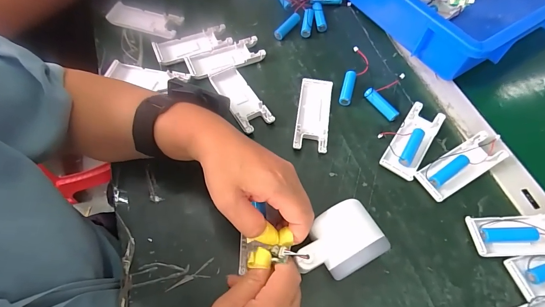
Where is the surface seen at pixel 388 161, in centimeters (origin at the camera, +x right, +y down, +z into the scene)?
(13.1, 0.9, 34.8)

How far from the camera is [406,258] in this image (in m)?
0.308

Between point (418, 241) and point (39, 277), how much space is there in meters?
0.337

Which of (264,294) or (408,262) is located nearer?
(264,294)

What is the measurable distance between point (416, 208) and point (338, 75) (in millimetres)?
193

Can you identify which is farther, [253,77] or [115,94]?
[253,77]

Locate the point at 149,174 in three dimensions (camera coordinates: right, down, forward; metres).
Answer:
(-0.135, 0.023, 0.337)

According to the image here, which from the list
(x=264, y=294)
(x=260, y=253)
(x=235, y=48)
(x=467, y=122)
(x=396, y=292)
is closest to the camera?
(x=264, y=294)

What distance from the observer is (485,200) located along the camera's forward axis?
340 mm

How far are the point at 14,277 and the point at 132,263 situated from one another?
96 mm

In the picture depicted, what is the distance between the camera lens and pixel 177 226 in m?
0.315

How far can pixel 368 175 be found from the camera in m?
0.348

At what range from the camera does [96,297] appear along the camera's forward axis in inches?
10.56

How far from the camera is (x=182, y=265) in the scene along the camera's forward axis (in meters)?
0.298

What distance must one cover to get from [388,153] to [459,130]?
0.104 m

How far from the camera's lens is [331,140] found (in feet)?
1.205

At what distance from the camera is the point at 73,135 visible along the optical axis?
0.315 metres

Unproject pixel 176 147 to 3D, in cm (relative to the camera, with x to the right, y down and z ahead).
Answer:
(-9.1, -0.6, 28.8)

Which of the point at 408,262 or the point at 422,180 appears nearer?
the point at 408,262

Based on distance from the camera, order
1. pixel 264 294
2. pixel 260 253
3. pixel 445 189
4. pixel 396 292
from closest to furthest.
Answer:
pixel 264 294 < pixel 260 253 < pixel 396 292 < pixel 445 189

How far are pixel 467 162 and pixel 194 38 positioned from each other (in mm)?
384

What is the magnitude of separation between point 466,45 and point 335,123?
169mm

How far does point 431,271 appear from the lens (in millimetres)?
302
